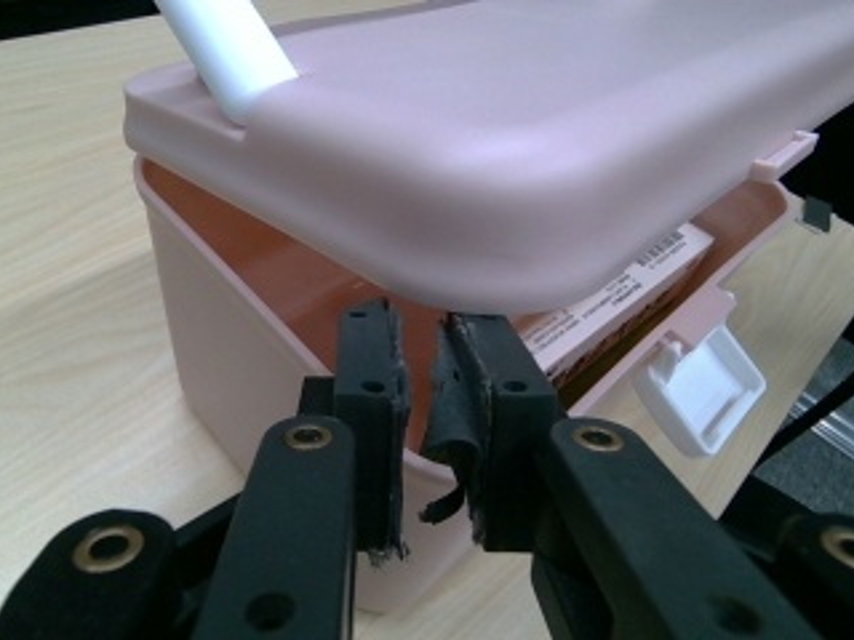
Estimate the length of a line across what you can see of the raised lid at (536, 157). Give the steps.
Actual span ~ 18.2 cm
Opposite edges: (145, 157), (756, 157)
Apparent span = 756 - 145 = 611 px
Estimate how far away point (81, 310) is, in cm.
29.9
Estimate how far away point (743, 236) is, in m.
0.25
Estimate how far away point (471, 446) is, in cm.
8.0
